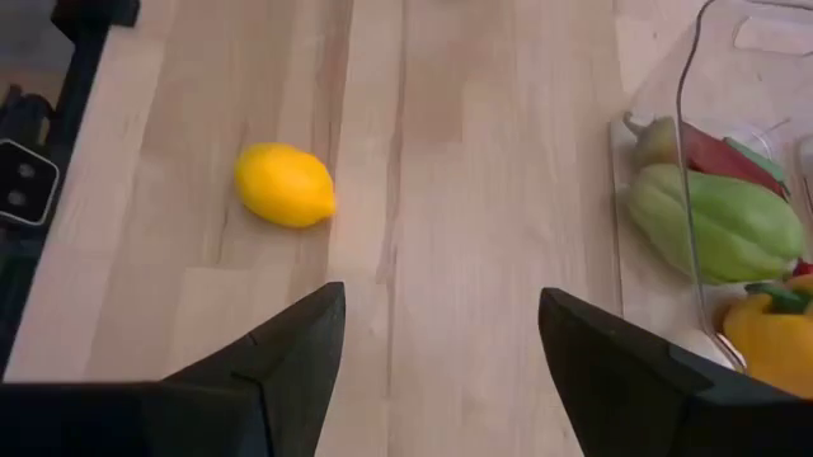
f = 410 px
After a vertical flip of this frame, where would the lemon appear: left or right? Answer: left
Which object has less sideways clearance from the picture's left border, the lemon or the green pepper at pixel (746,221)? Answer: the lemon
